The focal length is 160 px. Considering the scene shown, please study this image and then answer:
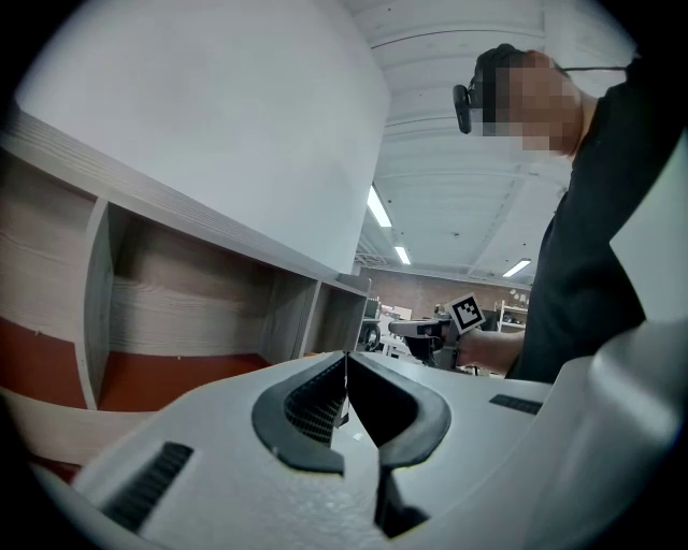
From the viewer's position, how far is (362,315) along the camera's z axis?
50.8 cm

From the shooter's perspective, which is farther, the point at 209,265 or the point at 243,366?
the point at 243,366

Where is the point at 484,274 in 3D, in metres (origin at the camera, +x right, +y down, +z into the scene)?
(4.172, 0.058, 3.926)

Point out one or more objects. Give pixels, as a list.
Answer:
- shelf [182,289]

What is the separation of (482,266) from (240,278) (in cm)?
514.6

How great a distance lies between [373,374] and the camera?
8.0 centimetres

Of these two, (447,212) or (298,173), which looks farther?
(447,212)

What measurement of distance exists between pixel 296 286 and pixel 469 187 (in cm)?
249.7

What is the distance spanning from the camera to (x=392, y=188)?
2219 mm

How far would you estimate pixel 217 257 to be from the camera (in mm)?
254

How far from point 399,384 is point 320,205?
48.2 cm

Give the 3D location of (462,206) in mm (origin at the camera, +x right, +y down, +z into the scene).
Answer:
(1827, -1009, 2058)

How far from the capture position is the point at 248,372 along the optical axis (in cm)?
25.3

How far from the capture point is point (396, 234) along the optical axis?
3.590m

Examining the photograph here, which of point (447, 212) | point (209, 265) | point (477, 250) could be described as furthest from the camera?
point (477, 250)

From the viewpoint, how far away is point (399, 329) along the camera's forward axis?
1.070 ft

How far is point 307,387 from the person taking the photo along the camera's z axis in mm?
71

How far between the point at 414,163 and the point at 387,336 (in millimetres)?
2498
